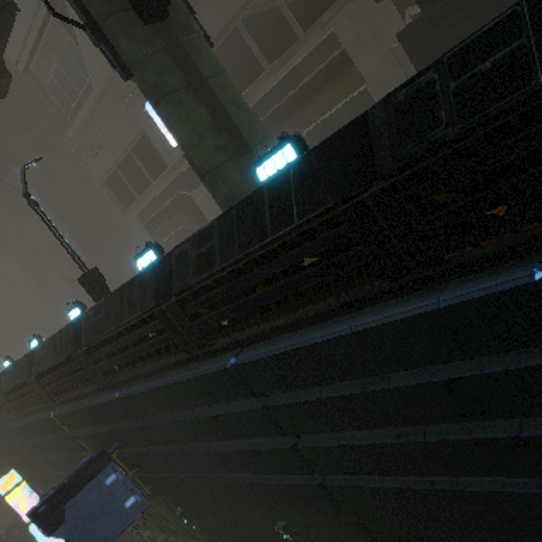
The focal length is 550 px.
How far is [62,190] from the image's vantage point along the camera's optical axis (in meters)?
45.3

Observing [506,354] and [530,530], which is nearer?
[506,354]

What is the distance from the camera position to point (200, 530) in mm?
17004

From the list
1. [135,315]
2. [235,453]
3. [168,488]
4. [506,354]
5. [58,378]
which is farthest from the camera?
[58,378]

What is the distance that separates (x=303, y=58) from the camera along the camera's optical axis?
78.0ft

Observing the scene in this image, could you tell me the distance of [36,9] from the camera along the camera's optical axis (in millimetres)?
33900

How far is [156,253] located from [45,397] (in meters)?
10.3

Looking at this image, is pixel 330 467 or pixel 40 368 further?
pixel 40 368

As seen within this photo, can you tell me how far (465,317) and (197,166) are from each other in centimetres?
785

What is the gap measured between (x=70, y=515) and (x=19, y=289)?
5172cm

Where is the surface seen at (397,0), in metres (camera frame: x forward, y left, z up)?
(23.35, -5.49, 11.49)

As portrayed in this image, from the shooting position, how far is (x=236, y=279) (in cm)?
928

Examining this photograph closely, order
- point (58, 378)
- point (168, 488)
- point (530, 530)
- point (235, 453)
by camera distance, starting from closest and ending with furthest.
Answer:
point (530, 530), point (235, 453), point (168, 488), point (58, 378)

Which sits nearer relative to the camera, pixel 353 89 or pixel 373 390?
pixel 373 390

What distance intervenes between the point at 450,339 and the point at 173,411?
26.3ft

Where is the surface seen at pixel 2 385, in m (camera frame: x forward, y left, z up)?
(25.25, 11.63, -5.10)

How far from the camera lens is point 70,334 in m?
16.7

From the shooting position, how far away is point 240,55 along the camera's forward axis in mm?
26108

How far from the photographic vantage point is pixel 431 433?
23.9 feet

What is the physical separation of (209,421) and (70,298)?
45.1 m

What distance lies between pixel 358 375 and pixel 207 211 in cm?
2696

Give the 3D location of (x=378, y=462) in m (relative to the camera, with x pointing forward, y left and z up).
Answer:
(8.36, -1.71, -3.02)

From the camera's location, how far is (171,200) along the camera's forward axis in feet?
117
